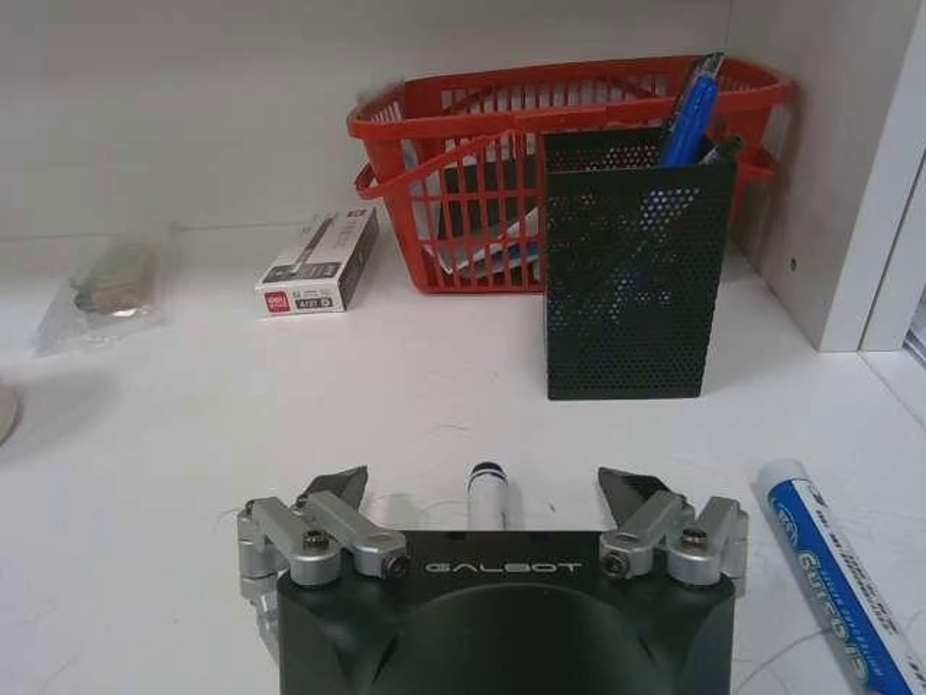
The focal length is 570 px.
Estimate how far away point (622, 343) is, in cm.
25.3
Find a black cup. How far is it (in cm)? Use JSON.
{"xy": [625, 261], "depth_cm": 23.2}
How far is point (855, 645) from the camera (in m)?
0.15
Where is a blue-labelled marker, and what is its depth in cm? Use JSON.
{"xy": [825, 556], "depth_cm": 17.2}
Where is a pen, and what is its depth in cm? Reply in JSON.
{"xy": [488, 500], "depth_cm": 21.3}
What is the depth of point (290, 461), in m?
0.26
